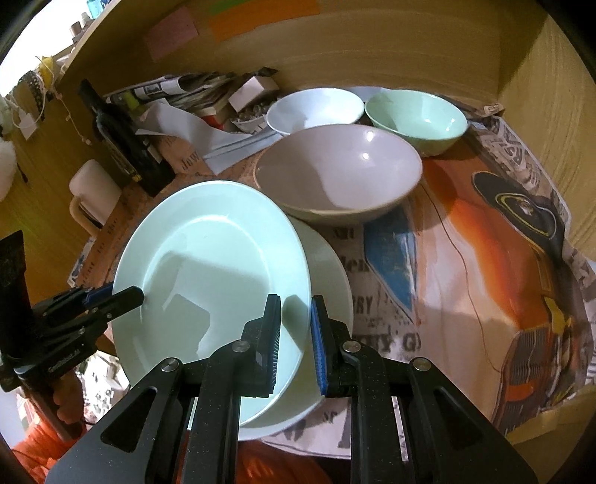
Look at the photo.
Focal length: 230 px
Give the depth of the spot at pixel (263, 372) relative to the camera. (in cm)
Roughly 6.9 centimeters.
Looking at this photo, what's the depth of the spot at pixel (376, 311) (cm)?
Roughly 16.0 centimeters.
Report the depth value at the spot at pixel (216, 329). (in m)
Roughly 0.140 meters.
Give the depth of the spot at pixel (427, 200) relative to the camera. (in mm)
Roughly 206 millimeters.
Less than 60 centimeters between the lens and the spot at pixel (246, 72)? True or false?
True.
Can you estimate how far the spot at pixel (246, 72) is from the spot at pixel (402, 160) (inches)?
Roughly 14.3 inches.
